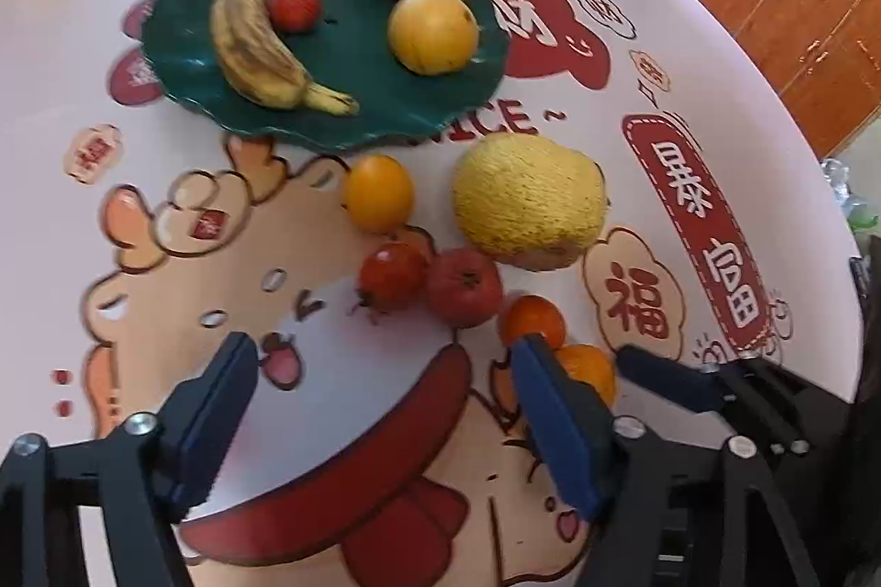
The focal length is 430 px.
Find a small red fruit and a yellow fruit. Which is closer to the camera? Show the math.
Small red fruit: pixel (465, 284), depth ≈ 17.0 cm
Yellow fruit: pixel (434, 30), depth ≈ 22.1 cm
Depths: 17.0 < 22.1
Closer: small red fruit
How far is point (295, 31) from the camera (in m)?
0.24
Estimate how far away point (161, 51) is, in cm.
21.1
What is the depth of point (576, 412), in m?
0.08
